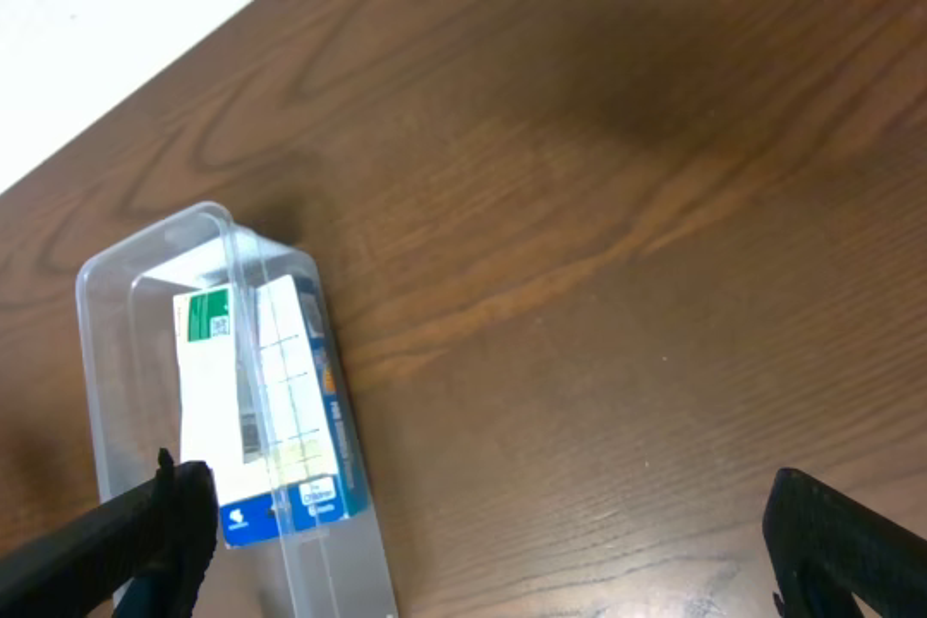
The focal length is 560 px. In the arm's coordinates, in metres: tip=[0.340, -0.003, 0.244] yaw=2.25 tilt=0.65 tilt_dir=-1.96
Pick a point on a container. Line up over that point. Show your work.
Container: pixel (309, 574)
Going straight down, the gripper lands at: (639, 417)
Offset right in the picture ≈ -0.190 m
Offset up in the picture ≈ -0.096 m
Picture right, in the arm's axes = (cos(yaw), sin(yaw)) = (cos(2.25), sin(2.25)) = (-0.628, 0.778)
Picture up, in the arm's axes = (-sin(yaw), cos(yaw)) = (-0.778, -0.628)
Move = offset right × picture right + offset up × picture up = -0.190 × (-0.628, 0.778) + (-0.096) × (-0.778, -0.628) = (0.194, -0.088) m
Goal = tip + move = (0.340, -0.003) + (0.194, -0.088) = (0.534, -0.091) m
Length of the move = √(0.194² + (-0.088)²) = 0.213 m
Lined up before the move (within 0.02 m)? 0.213 ≥ 0.02, so no
